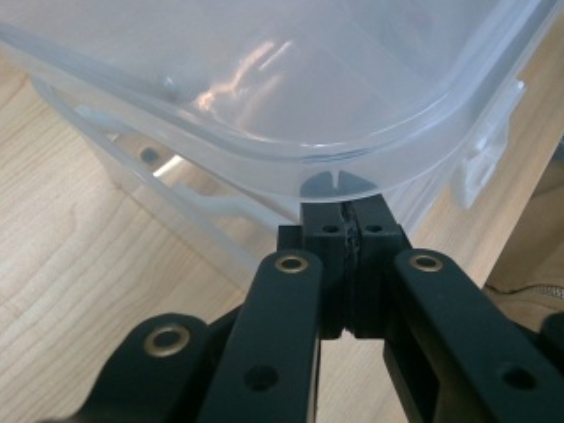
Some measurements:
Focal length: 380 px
1. Depth of the surface at (x=408, y=397) from the viewer?
[1] 114 millimetres
[2] 182 millimetres
[3] 72 millimetres
[3]
2. The surface at (x=92, y=254) and the surface at (x=404, y=296): which of them is farther from the lens?
[1] the surface at (x=92, y=254)
[2] the surface at (x=404, y=296)
[1]
3. Which is nearer to us in this shot, the surface at (x=325, y=196) or the surface at (x=44, y=325)?
[1] the surface at (x=44, y=325)
[2] the surface at (x=325, y=196)
[2]
4. Can you tell how far the surface at (x=113, y=288) is from the camera?
[1] 395 millimetres
[2] 244 millimetres
[2]
5. What's the 3D distance the surface at (x=171, y=210) to the surface at (x=408, y=397)?
[1] 420 millimetres
[2] 218 millimetres
[3] 809 millimetres
[2]
6. Can you tell how far the surface at (x=171, y=210) is from the camera?
[1] 264 millimetres
[2] 124 millimetres
[1]
